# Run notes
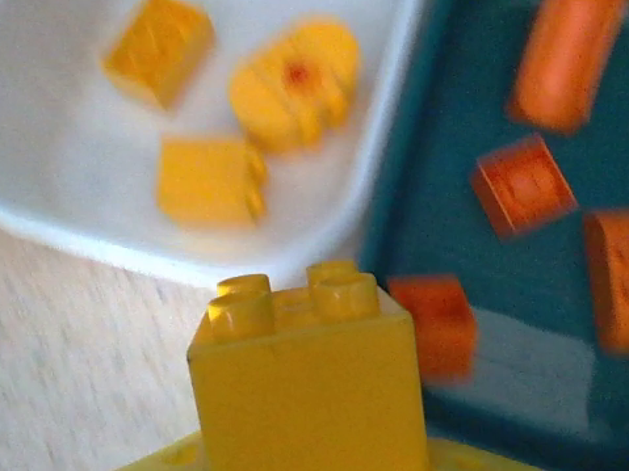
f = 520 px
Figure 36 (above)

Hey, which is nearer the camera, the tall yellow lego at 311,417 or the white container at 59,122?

the tall yellow lego

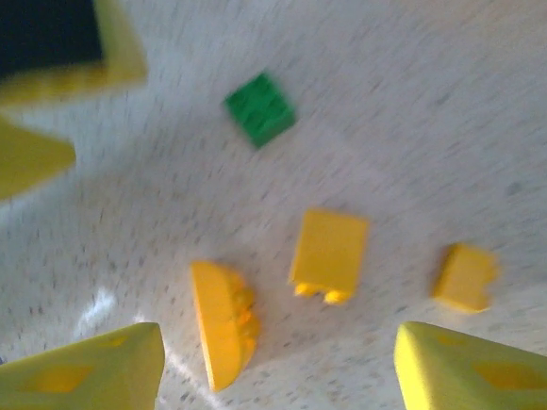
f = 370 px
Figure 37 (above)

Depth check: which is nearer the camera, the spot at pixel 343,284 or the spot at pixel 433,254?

the spot at pixel 343,284

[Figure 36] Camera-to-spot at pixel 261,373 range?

2.7 in

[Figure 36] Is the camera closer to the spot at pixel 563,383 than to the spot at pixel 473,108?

yes

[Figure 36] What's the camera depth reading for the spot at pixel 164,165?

8.6 in

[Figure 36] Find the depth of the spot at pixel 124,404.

9.0 in

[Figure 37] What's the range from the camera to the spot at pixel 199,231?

8.7 in

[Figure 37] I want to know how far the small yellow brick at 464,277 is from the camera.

7.3 in

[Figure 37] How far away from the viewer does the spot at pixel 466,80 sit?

8.6 in

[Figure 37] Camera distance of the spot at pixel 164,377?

8.2 in

